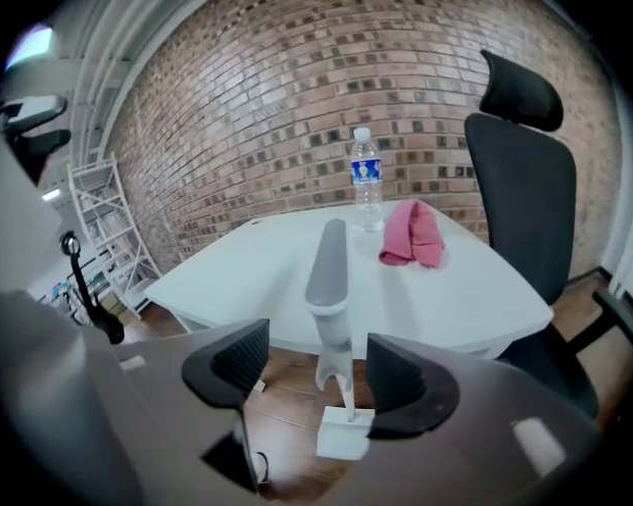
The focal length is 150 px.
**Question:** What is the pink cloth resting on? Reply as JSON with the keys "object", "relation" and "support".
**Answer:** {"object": "pink cloth", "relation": "on", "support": "white table"}

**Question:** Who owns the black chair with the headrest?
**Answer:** I can't tell from the photo who owns that chair.

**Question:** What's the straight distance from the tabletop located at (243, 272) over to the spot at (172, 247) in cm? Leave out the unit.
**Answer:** 144.4

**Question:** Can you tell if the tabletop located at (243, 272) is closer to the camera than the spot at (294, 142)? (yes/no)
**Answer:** yes

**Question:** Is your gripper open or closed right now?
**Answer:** It's open.

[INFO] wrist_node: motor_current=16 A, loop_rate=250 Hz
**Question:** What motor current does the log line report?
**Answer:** 16 A

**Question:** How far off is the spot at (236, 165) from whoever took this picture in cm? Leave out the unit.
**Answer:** 63.7

